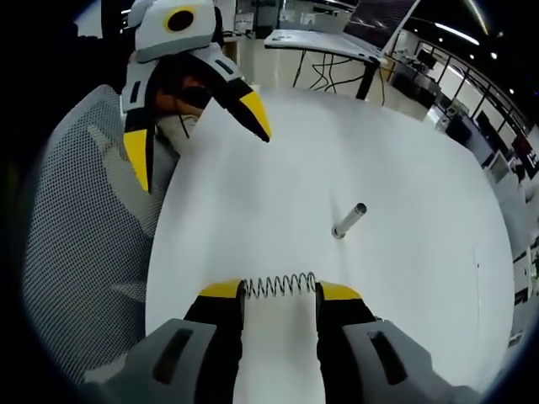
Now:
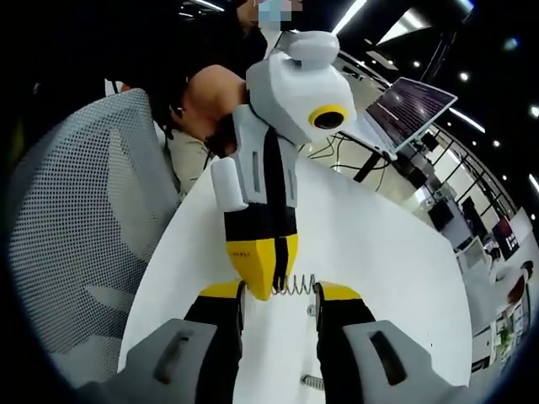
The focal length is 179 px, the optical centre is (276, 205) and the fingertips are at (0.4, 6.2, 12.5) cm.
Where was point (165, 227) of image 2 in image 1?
[164, 196]
